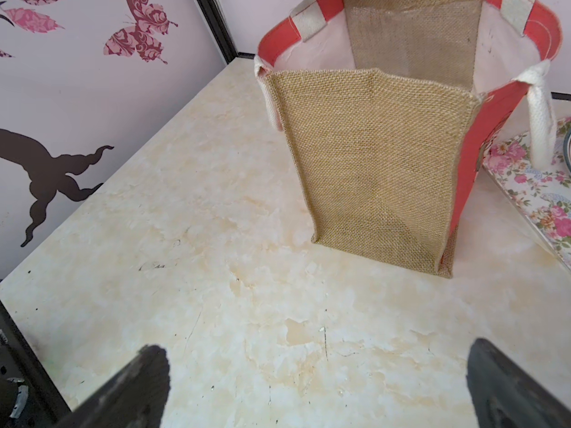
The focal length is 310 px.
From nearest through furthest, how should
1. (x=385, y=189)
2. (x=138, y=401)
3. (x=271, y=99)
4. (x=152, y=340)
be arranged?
(x=138, y=401) → (x=271, y=99) → (x=385, y=189) → (x=152, y=340)

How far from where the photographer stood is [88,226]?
2.102 ft

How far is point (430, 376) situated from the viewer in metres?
0.323

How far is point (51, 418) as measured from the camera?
0.446 meters

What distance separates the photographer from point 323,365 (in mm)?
364

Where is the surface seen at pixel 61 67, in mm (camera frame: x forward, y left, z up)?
(636, 439, 272)

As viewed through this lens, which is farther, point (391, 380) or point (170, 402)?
point (170, 402)

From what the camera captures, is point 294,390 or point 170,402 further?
point 170,402

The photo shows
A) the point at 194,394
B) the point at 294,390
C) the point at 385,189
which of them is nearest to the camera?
the point at 385,189

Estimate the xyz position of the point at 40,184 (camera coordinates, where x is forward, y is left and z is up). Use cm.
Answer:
(68.4, 49.6, 6.1)

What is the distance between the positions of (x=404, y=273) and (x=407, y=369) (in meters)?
0.102

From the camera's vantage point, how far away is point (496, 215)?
15.14 inches

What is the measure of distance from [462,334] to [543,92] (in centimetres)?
24.7

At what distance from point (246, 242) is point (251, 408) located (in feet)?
0.681

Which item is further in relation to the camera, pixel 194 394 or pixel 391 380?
pixel 194 394

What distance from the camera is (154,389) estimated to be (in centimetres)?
9.9

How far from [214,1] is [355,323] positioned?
2.634 ft

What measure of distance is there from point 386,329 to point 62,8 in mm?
770

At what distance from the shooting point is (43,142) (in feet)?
2.168

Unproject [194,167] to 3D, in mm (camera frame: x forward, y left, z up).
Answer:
(640, 179, 91)

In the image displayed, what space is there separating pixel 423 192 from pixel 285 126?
148 millimetres

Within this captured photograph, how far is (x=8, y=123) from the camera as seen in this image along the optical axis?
0.615 meters

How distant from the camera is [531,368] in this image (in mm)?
296
